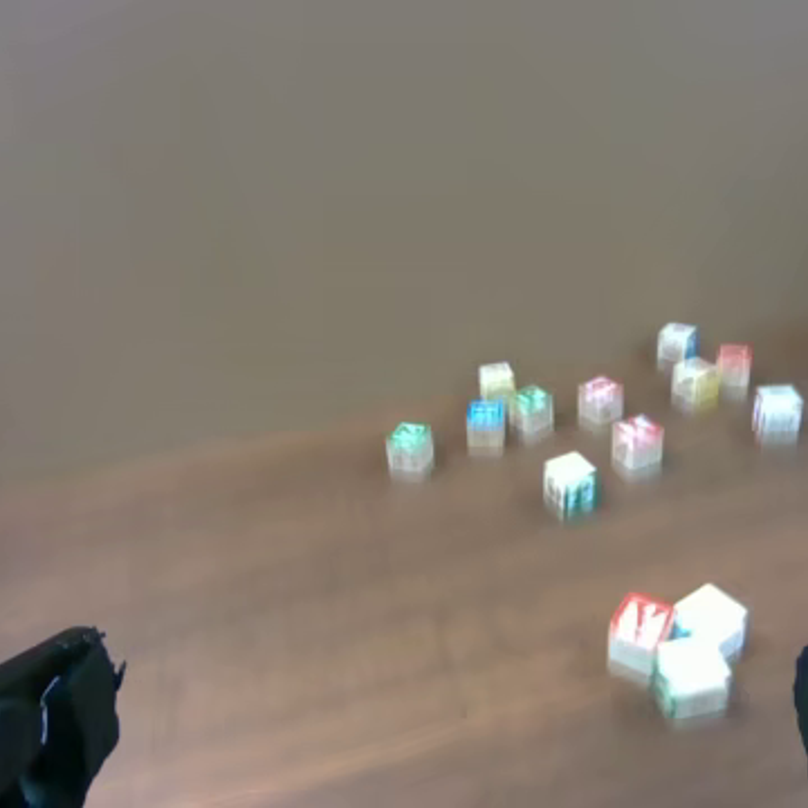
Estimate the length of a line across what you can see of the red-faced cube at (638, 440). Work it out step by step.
Actual span ≈ 5.2 cm
Edge pixels: (638, 416), (638, 479)
Apparent span = 479 - 416 = 63 px
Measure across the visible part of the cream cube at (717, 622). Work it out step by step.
Actual span ≈ 3.9 cm
Edge pixels: (678, 604), (743, 634)
Apparent span = √((743 - 678)² + (634 - 604)²) = 72 px
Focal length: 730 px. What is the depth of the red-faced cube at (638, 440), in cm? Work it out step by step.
Depth = focal length · actual span / apparent span = 730 · 5.2 / 63 = 60.3 cm
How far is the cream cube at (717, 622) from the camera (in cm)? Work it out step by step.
Depth = focal length · actual span / apparent span = 730 · 3.9 / 72 = 39.5 cm
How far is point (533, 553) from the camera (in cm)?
52.4
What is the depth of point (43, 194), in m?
0.561
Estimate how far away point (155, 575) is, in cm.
53.7
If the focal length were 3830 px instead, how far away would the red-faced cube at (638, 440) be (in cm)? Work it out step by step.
Depth = focal length · actual span / apparent span = 3830 · 5.2 / 63 = 316.1 cm
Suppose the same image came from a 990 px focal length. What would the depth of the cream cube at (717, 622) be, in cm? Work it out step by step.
Depth = focal length · actual span / apparent span = 990 · 3.9 / 72 = 53.6 cm
